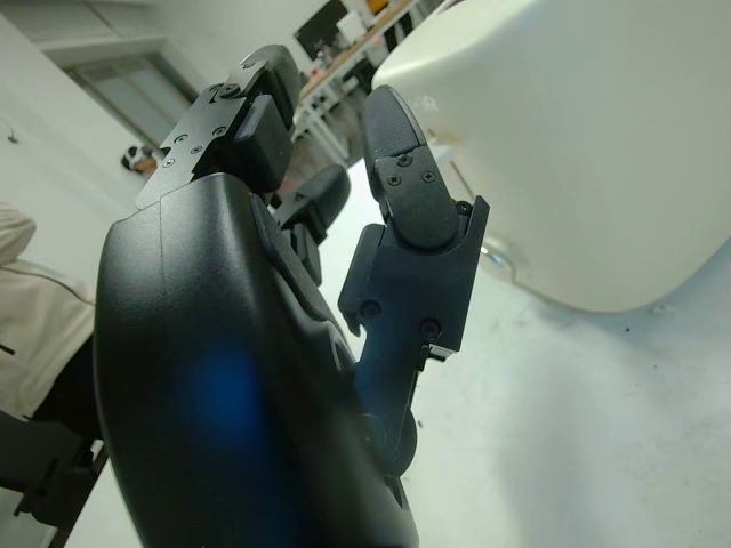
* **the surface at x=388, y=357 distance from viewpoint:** 7.3 cm
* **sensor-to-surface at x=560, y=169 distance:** 14.0 cm
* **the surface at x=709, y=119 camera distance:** 13.3 cm
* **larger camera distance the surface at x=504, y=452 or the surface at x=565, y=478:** the surface at x=504, y=452
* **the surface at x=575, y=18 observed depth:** 10.8 cm
